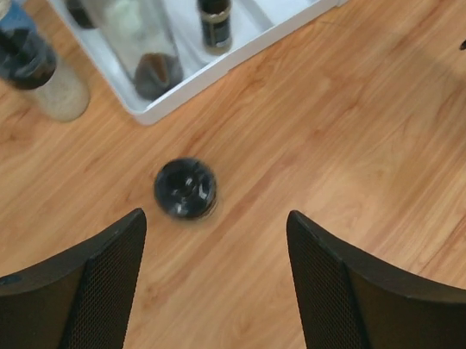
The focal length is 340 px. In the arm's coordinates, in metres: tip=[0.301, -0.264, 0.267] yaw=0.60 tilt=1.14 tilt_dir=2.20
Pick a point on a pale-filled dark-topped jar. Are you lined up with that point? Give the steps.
Pale-filled dark-topped jar: pixel (35, 70)
Where the gripper would land if it went straight down: (234, 252)
Gap right in the picture ≈ -0.196 m
Gap up in the picture ≈ 0.175 m
Picture right, in the arm's axes = (cos(yaw), sin(yaw)) = (cos(0.60), sin(0.60)) = (0.825, 0.565)
Picture up, in the arm's axes = (-sin(yaw), cos(yaw)) = (-0.565, 0.825)
Move = gap right · picture right + gap up · picture up = -0.196 · (0.825, 0.565) + 0.175 · (-0.565, 0.825) = (-0.261, 0.034) m
Goal = tip + move = (0.301, -0.264) + (-0.261, 0.034) = (0.040, -0.230) m
Distance to move = √((-0.261)² + 0.034²) = 0.263 m
Lined up (within 0.02 m)? 0.263 ≥ 0.02, so no
